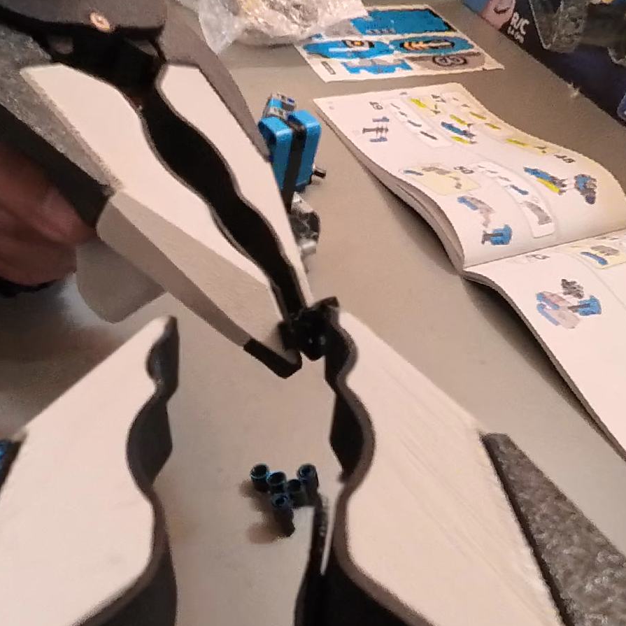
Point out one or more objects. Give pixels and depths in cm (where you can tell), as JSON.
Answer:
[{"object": "blue assembly", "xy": [288, 148], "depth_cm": 25.8}, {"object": "beam", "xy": [312, 330]}]

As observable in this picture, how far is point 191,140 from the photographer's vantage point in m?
0.17

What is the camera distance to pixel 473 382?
26.8cm

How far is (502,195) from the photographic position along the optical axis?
34.4 cm

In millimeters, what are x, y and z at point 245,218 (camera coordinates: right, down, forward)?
(-21, -26, 167)

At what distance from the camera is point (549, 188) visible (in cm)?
35.7

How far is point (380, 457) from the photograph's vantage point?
88 millimetres

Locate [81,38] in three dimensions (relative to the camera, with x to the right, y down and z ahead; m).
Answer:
(-0.067, -0.077, 0.164)

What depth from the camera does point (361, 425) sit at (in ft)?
0.32

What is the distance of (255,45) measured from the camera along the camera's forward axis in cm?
47.6

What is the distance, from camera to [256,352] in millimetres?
152
